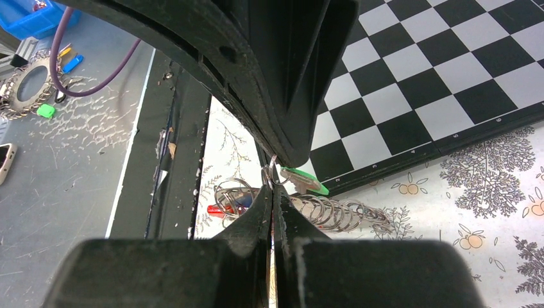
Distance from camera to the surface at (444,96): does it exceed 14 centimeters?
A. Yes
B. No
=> A. Yes
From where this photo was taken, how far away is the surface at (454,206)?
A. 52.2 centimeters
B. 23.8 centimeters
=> B. 23.8 centimeters
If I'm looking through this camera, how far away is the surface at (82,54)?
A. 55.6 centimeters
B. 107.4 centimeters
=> A. 55.6 centimeters
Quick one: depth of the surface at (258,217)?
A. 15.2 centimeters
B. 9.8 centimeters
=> B. 9.8 centimeters
